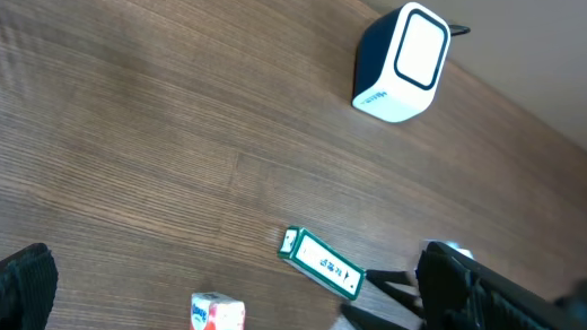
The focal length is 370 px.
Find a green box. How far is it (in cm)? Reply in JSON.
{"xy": [304, 251], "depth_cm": 36.4}
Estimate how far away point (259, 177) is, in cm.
37.9
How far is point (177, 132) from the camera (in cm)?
34.8
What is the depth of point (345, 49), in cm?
48.4
